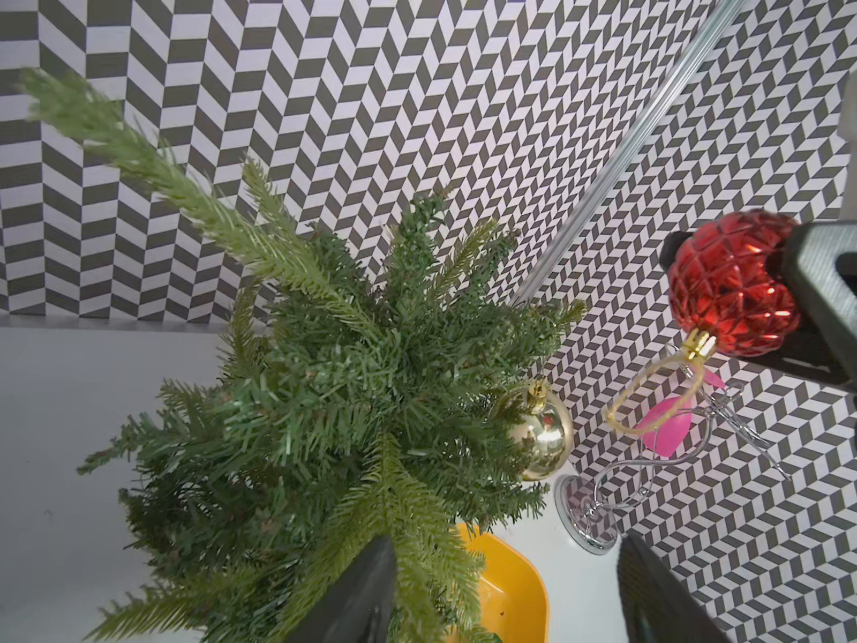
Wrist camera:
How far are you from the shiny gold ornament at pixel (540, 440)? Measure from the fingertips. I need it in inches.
Roughly 5 inches.
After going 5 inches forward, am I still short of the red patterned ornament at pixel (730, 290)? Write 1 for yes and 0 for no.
0
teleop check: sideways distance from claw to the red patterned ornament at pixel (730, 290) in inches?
4 inches right.
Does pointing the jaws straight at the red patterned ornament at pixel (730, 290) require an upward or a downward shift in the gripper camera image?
Up.
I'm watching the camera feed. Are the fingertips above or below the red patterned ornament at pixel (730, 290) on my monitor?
Below.
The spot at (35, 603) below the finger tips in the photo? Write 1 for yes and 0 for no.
1.
